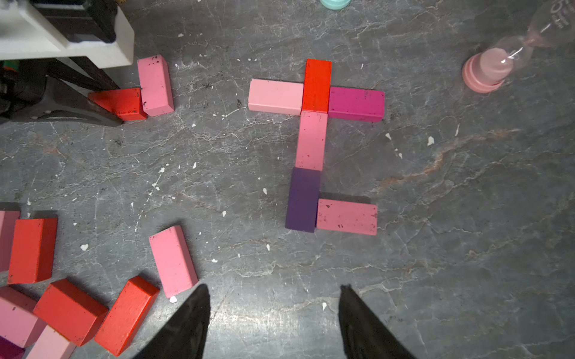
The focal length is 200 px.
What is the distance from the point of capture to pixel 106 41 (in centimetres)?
13.2

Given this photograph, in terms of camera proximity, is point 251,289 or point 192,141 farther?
point 192,141

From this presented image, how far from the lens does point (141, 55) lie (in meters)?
0.25

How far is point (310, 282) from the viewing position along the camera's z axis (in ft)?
0.69

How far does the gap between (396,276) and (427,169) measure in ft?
0.38

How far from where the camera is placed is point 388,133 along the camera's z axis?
9.11 inches

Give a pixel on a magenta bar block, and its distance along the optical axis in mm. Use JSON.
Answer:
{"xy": [356, 104], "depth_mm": 221}

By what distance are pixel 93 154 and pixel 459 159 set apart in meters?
0.42

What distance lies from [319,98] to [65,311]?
329 mm

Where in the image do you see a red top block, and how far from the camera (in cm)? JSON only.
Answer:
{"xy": [316, 85], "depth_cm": 22.4}

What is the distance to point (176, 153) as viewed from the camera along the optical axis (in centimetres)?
23.3

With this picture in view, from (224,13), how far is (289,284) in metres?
0.31

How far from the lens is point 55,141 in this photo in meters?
0.24

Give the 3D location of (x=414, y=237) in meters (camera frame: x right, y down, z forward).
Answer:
(0.148, 0.057, 0.216)

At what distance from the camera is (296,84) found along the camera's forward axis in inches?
8.83

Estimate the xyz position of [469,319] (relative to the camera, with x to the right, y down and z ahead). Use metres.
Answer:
(0.195, 0.132, 0.204)

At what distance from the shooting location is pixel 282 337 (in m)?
0.20

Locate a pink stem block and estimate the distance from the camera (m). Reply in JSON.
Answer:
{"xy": [311, 141], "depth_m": 0.215}

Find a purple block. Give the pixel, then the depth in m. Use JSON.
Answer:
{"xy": [303, 200], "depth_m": 0.208}

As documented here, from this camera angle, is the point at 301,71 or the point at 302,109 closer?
the point at 302,109

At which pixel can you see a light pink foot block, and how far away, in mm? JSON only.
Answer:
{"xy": [346, 216], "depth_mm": 205}

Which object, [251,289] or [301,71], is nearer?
[251,289]

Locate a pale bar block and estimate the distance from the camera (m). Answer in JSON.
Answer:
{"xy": [275, 96], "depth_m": 0.223}
